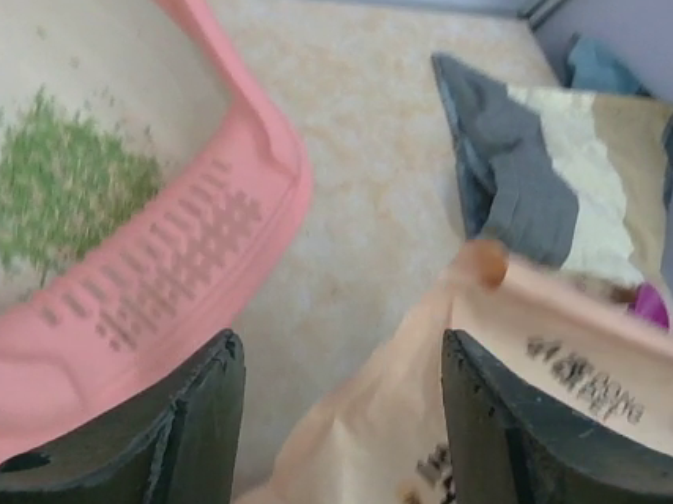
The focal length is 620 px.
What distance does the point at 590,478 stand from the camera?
0.202 ft

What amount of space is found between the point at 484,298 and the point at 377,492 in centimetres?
9.8

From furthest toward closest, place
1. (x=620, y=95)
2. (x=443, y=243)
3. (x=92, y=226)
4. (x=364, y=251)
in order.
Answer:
(x=620, y=95) > (x=443, y=243) > (x=364, y=251) > (x=92, y=226)

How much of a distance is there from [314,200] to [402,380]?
29.3 cm

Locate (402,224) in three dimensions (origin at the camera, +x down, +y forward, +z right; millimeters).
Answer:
(-24, 548, 59)

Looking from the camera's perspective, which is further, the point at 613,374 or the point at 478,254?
the point at 613,374

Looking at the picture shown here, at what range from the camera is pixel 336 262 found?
492mm

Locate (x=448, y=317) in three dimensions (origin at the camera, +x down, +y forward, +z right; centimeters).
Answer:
(2.3, 21.7, 4.0)

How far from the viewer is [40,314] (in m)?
0.28

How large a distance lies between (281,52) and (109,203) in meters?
0.24

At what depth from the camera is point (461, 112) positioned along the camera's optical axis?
0.65 metres

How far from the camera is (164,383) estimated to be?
109 mm

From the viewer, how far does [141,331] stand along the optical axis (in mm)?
295

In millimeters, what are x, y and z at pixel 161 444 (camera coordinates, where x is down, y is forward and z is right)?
(26, 83, -24)

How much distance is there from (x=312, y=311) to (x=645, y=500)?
0.42 metres

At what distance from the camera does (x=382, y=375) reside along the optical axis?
0.23m

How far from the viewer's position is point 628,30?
78.5 centimetres

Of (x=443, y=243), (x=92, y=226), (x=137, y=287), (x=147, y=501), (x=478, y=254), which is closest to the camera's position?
(x=147, y=501)

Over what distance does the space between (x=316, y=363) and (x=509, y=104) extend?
1.235 feet

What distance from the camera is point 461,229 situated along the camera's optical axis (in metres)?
0.58

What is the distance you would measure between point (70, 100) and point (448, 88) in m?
0.39

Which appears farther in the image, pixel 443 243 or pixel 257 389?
pixel 443 243
